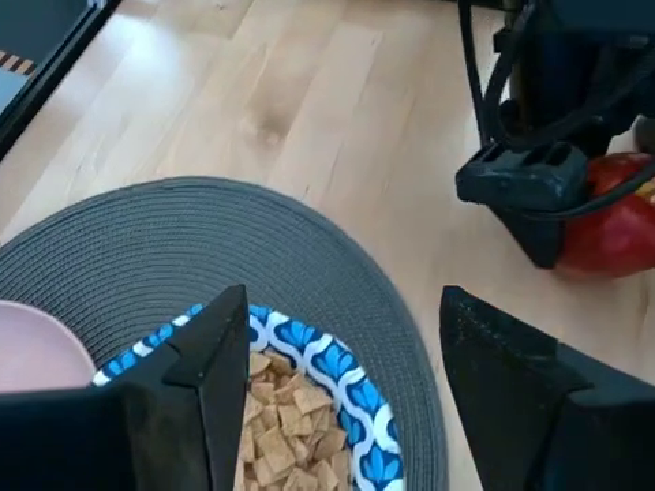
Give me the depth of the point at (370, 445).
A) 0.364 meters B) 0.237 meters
B) 0.237 meters
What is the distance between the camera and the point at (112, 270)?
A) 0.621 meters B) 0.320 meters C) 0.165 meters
B) 0.320 meters
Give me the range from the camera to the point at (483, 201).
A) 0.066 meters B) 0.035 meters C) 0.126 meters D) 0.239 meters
D) 0.239 meters
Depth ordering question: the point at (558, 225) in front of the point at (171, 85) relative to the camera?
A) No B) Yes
B) Yes
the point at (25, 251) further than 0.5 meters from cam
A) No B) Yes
A) No
